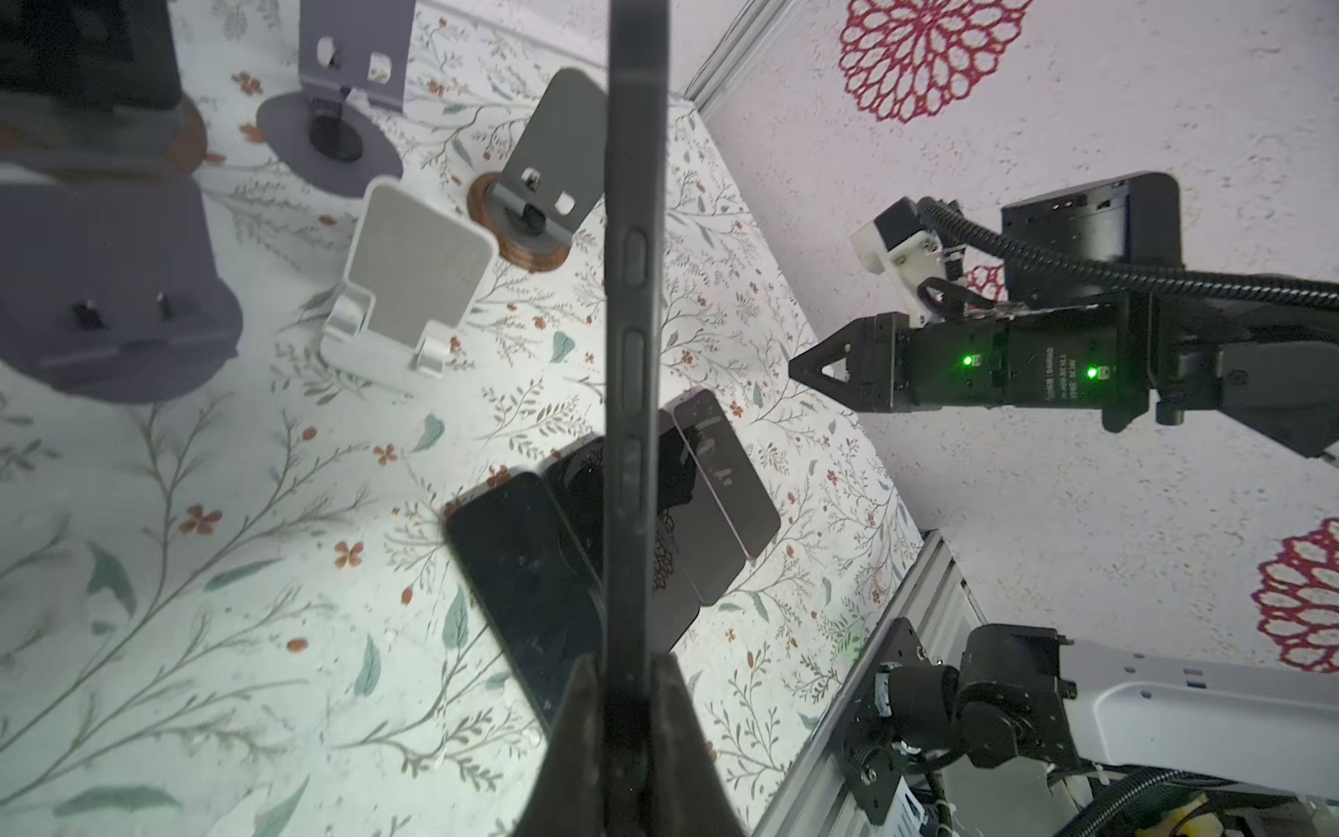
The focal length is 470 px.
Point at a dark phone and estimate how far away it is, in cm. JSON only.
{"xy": [518, 553], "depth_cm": 28.8}
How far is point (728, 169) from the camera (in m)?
0.72
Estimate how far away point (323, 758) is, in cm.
20.9
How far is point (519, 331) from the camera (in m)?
0.36
